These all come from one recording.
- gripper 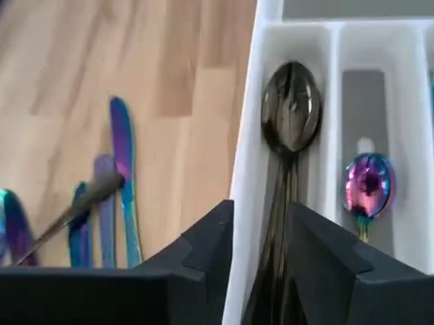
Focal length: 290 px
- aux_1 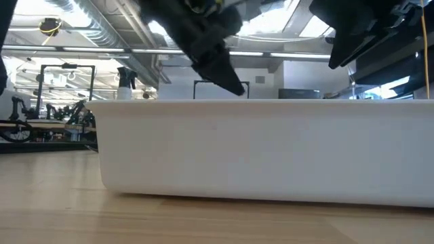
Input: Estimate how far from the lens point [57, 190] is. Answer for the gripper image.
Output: 268 millimetres, roughly.
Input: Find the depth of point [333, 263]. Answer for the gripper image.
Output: The depth is 64 millimetres.
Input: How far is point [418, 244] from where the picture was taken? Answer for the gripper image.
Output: Maybe 181 millimetres.
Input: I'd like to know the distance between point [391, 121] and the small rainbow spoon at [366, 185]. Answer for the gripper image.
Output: Approximately 67 millimetres.
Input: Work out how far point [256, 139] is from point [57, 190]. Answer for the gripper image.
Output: approx 184 millimetres
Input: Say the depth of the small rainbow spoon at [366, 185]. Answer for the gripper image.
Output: Depth: 193 millimetres.
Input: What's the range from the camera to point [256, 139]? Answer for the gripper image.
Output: The camera is 217 millimetres from point [256, 139].
